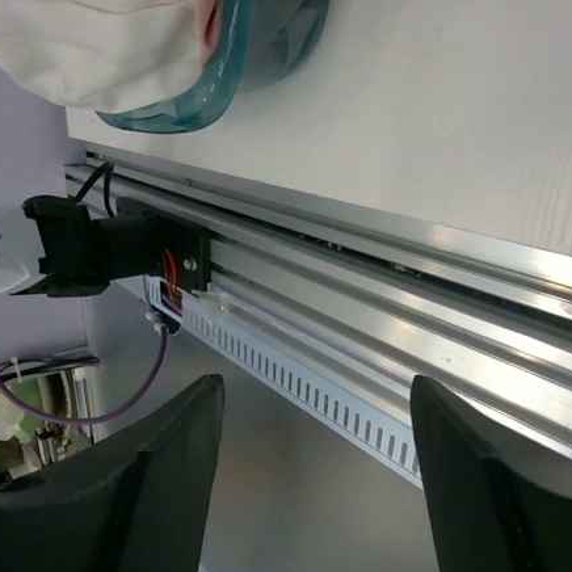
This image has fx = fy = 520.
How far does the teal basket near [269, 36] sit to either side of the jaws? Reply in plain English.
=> Just about 2.7 centimeters left.
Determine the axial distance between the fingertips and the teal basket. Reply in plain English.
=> About 22.0 centimeters.
